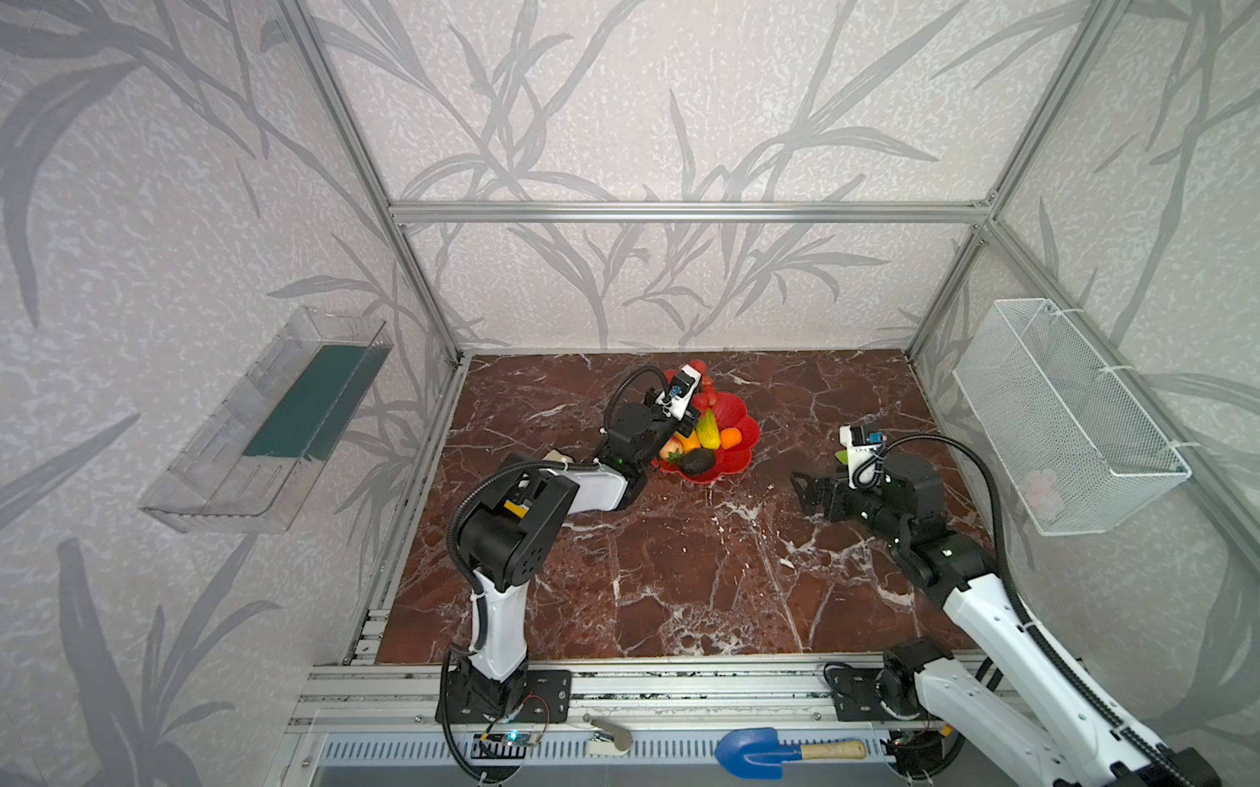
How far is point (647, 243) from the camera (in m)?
1.045
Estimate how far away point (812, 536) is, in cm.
92.9
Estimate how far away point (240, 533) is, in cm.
65.5
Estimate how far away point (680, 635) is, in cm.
81.6
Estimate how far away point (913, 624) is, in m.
0.830
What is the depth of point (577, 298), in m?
1.155
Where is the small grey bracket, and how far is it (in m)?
(606, 738), 0.717 m
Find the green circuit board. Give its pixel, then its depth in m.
(514, 744), 0.728 m
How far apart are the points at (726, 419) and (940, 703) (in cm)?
62.0
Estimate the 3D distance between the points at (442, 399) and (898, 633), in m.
1.093
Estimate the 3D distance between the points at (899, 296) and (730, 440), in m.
0.557
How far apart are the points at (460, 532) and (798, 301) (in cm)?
93.4
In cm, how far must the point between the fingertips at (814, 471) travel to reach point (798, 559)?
20.2
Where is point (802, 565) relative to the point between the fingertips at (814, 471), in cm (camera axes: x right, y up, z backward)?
0.8, -18.8, -9.2
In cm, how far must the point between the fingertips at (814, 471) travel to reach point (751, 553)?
21.7
